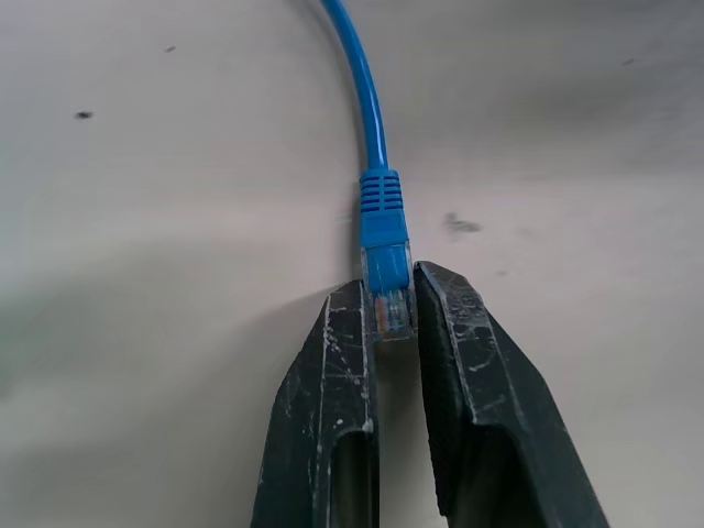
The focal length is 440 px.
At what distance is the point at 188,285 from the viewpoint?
0.100m

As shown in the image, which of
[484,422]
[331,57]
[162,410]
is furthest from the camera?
[331,57]

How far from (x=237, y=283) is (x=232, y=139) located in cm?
4.0

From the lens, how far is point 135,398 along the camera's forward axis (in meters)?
0.092

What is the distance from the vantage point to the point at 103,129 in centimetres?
11.4

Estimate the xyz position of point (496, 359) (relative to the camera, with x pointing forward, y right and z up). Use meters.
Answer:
(0.066, 0.022, -0.014)

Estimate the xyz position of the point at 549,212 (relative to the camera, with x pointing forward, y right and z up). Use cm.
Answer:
(10.7, 4.9, 1.3)

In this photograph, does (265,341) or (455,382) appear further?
(265,341)

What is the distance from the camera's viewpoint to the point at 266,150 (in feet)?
0.366

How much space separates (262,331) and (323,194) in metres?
0.037

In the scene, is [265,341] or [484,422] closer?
[484,422]

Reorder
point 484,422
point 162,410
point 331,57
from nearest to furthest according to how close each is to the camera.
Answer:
point 484,422, point 162,410, point 331,57

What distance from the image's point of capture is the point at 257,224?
10.5 cm

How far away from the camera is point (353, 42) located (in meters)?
0.118

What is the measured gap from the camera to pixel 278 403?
0.208ft

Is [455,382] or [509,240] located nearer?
[455,382]

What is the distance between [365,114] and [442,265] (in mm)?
45

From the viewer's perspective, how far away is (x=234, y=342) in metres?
0.095

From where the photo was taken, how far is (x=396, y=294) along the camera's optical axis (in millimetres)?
99

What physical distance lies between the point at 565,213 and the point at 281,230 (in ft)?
0.230

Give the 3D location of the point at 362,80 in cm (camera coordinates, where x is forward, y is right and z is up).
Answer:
(11.5, 0.3, 4.9)

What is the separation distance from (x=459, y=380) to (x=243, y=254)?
6.0 cm
